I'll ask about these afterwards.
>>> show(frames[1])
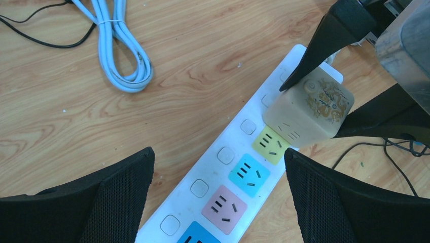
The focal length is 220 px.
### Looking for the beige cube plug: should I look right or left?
Right

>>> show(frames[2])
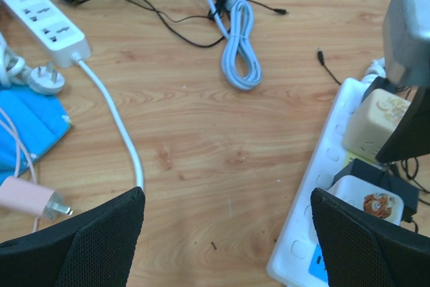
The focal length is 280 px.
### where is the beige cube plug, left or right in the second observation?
Right

